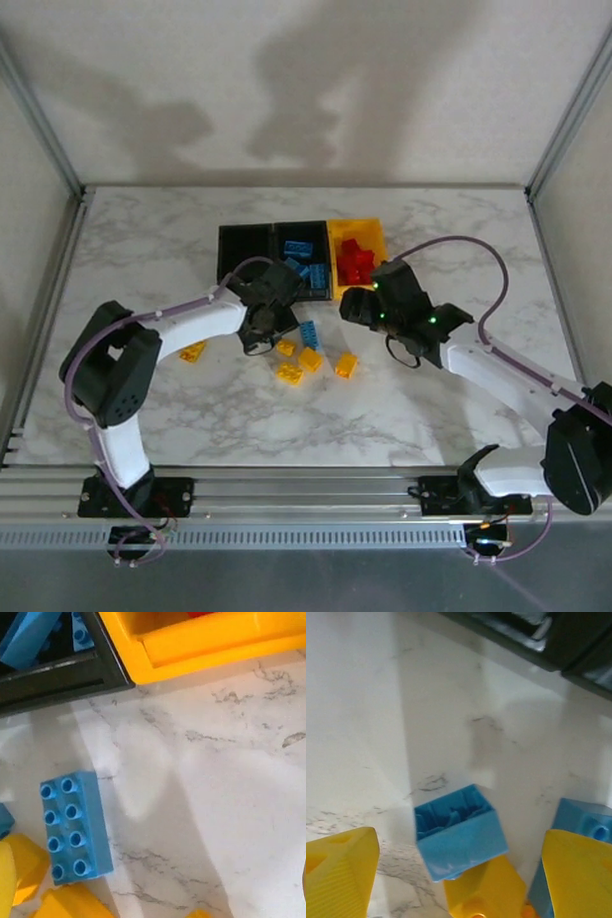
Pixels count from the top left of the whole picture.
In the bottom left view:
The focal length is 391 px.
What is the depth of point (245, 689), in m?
0.230
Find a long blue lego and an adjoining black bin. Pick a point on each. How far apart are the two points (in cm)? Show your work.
Long blue lego: pixel (74, 826), depth ≈ 23.5 cm
Adjoining black bin: pixel (38, 683), depth ≈ 24.2 cm
Difference across the image ≈ 9.0 cm
Depth difference = 24.2 − 23.5 = 0.7 cm
Straight-line distance = √(difference across the image² + depth difference²) = √(9.0² + 0.7²) = 9.0 cm
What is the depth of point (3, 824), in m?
0.265
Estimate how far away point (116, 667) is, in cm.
21.8
